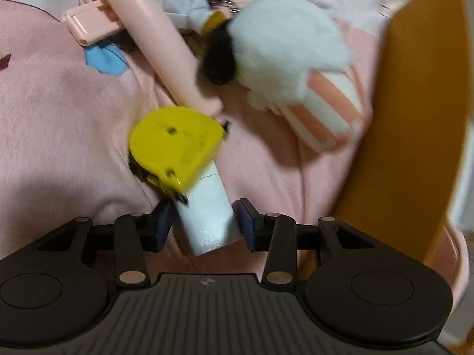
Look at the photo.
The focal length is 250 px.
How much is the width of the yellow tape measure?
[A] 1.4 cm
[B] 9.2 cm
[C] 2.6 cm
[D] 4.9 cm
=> D
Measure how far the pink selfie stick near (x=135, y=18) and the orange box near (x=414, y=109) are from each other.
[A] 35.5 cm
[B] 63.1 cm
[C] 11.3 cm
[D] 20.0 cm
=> D
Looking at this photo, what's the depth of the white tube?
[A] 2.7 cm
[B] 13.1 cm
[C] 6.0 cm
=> B
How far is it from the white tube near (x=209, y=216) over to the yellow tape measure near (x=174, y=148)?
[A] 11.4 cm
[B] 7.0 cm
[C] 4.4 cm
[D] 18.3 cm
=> C
